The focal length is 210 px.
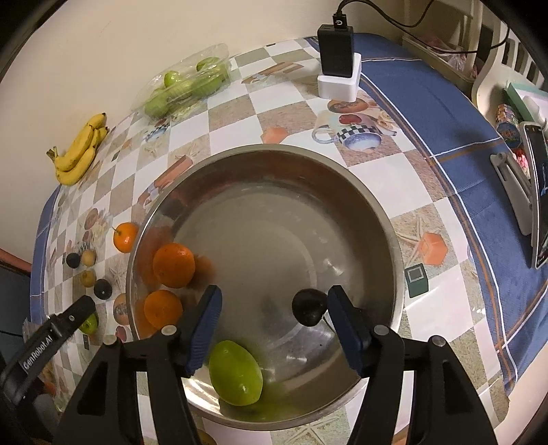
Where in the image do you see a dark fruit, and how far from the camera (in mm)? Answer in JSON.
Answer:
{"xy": [308, 305], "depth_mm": 137}

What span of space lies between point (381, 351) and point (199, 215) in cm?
19.2

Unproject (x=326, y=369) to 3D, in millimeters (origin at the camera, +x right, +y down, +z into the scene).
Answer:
(41, 103, 134)

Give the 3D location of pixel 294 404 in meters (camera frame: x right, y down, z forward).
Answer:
(0.015, 0.123, 0.117)

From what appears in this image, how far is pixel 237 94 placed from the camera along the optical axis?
265mm

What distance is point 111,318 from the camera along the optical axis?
0.20 metres

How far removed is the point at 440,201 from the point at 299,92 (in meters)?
0.22

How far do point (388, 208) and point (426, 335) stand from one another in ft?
0.38

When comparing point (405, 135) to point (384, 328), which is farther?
point (405, 135)

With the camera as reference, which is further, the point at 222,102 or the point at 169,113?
the point at 169,113

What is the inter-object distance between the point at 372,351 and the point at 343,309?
0.03m

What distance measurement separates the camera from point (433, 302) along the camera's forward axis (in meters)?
0.13

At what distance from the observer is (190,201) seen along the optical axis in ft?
0.65

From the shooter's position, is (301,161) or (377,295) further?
(301,161)

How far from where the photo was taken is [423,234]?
0.484ft

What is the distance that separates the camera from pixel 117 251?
0.23m

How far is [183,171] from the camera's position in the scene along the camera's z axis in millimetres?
234

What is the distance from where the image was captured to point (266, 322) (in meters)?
0.16
